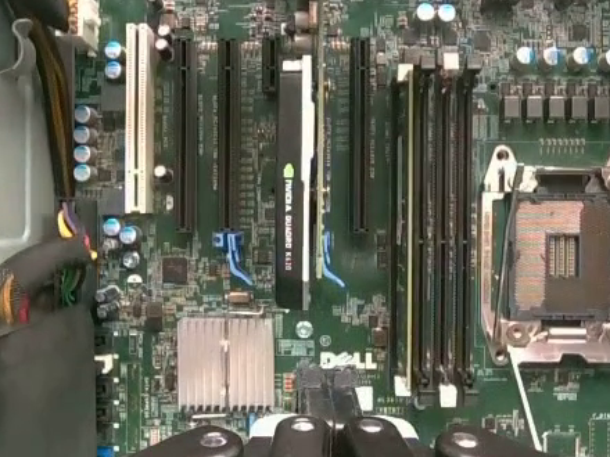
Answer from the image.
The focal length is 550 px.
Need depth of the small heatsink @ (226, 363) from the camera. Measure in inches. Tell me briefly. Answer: Around 9.9in.
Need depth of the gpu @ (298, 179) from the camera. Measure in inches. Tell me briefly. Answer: Around 7.5in.
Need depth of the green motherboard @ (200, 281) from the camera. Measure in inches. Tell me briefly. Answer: Around 10.2in.
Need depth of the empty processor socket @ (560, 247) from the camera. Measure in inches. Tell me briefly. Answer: Around 10.1in.
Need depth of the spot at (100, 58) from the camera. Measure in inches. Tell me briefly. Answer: Around 10.1in.
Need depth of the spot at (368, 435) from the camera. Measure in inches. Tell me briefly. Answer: Around 4.4in.
